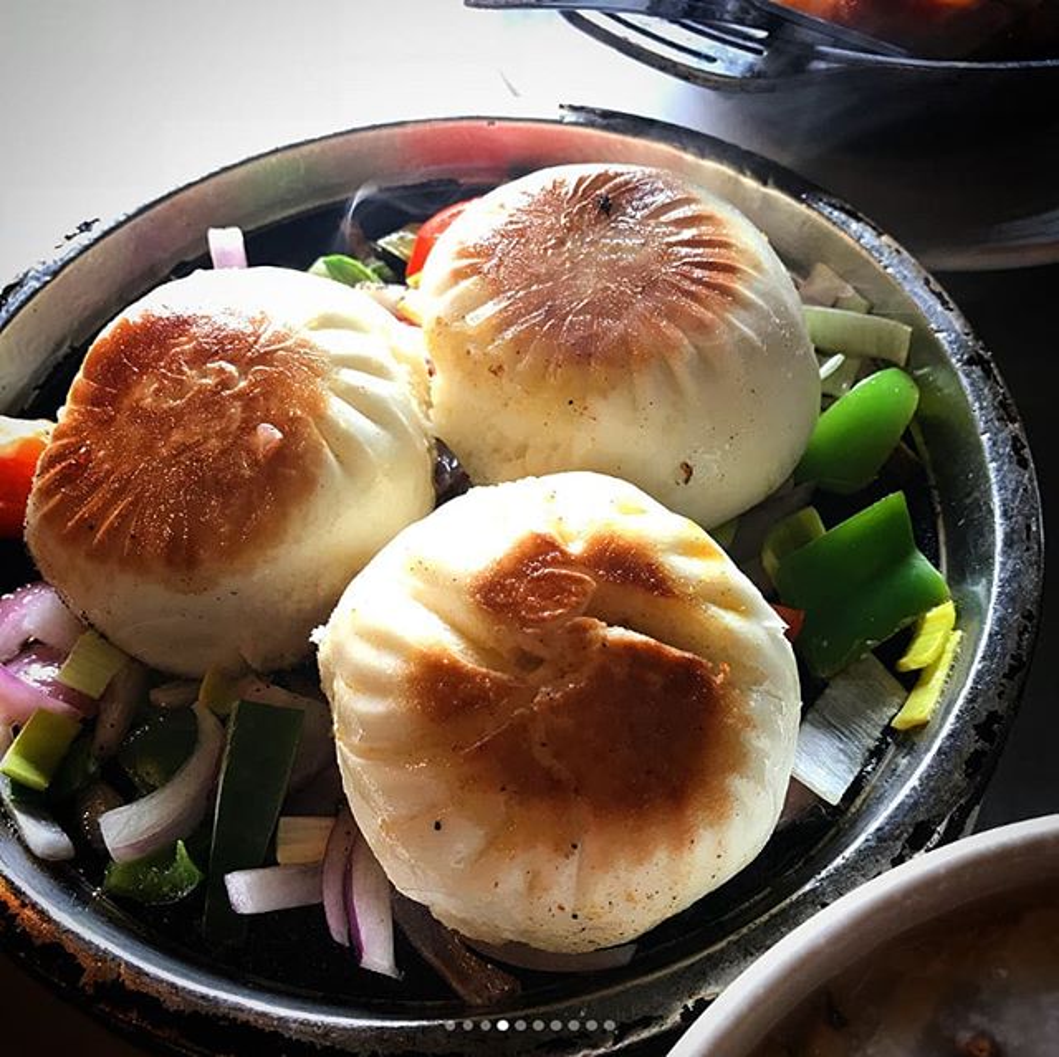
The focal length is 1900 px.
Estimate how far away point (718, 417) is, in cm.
34.2
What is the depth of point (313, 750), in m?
0.340
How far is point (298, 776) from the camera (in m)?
0.339
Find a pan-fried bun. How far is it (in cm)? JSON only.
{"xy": [558, 712], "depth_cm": 29.9}
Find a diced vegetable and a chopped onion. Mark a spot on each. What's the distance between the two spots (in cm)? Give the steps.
Diced vegetable: pixel (247, 803), depth ~ 33.1 cm
Chopped onion: pixel (555, 958), depth ~ 31.8 cm
Gap across the image ~ 5.9 cm
Depth gap = 33.1 - 31.8 = 1.3 cm
Straight-line distance = sqrt(gap across the image**2 + depth gap**2) = sqrt(5.9**2 + 1.3**2) = 6.0 cm
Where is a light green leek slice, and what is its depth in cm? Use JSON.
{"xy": [857, 334], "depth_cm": 38.7}
